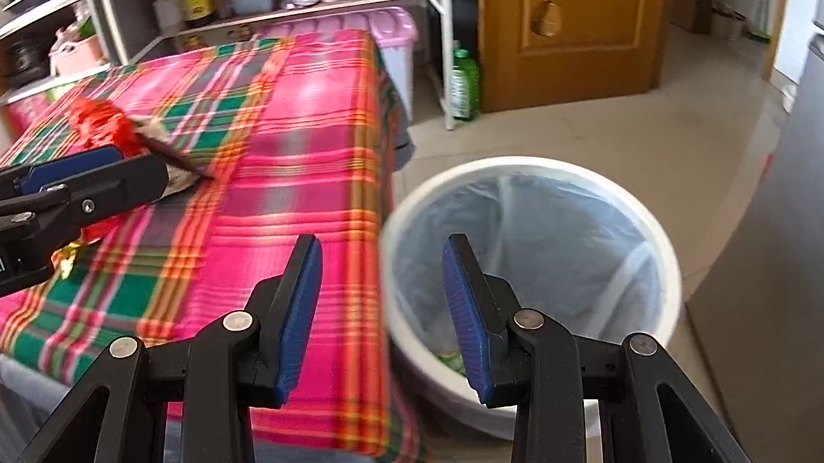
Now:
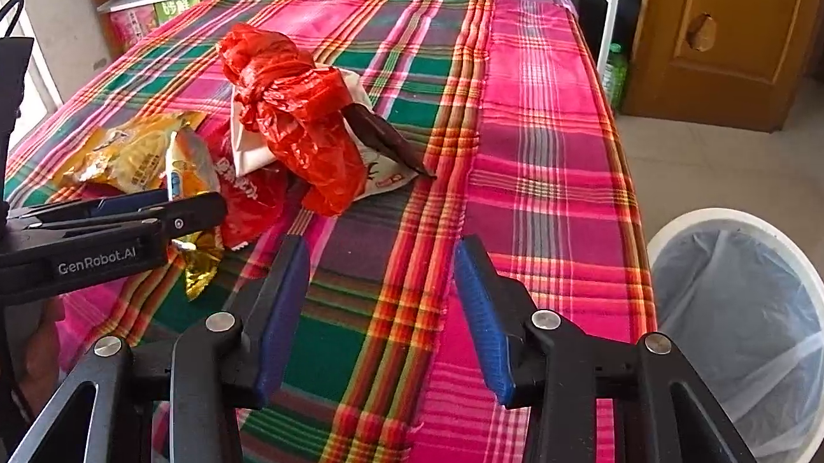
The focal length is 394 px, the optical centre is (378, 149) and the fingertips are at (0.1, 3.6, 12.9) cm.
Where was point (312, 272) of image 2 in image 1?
[133, 248]
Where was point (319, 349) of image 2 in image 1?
[133, 290]
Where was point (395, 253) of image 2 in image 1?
[181, 227]
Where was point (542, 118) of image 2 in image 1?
[304, 122]
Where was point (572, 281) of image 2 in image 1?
[298, 225]
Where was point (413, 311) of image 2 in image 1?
[187, 258]
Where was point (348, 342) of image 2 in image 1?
[149, 283]
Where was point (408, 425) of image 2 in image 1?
[176, 324]
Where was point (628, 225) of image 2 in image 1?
[355, 182]
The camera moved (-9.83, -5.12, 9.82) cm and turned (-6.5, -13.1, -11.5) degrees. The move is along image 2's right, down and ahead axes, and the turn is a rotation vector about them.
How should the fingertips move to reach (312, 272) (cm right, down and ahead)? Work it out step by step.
Same point in image 1: (133, 248)
Lens distortion: significant, but it mostly cancels in the depth
With the camera's turn undone = (133, 248) rotated by (6.5, 13.1, 11.5) degrees = (238, 158)
Shift in y = 158 − 272 = -114 px
Pixels from centre = 158 − 149 = 9 px
Depth = (focal length × move down − pixels from centre × move ahead) ÷ shift = (394 × (-5.12) − 9 × 9.82) ÷ (-114) = (-2017.28 − 88.38) ÷ (-114) = -2105.66 ÷ (-114) = 18.5 cm
Right of the camera ≈ -3.2 cm
Down from the camera ≈ 6.0 cm
Offset = (right, down, depth) − fingertips = (-3.2, 6.0, 18.5) − (0.1, 3.6, 12.9) = (-3.3, 2.4, 5.6) cm
If I closed now, would that point be between the fingertips? no
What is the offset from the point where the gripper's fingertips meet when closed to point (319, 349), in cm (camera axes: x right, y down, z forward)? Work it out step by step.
Same point in image 1: (133, 290)
Lens distortion: significant, but it mostly cancels in the depth
With the camera's turn undone = (133, 290) rotated by (6.5, 13.1, 11.5) degrees = (233, 193)
Shift in y = 193 − 349 = -156 px
Pixels from centre = 193 − 149 = 44 px
Depth = (focal length × move down − pixels from centre × move ahead) ÷ shift = (394 × (-5.12) − 44 × 9.82) ÷ (-156) = (-2017.28 − 432.08) ÷ (-156) = -2449.36 ÷ (-156) = 15.7 cm
Right of the camera ≈ -2.6 cm
Down from the camera ≈ 8.9 cm
Offset = (right, down, depth) − fingertips = (-2.6, 8.9, 15.7) − (0.1, 3.6, 12.9) = (-2.7, 5.3, 2.8) cm
If I closed now, would that point be between the fingertips? no
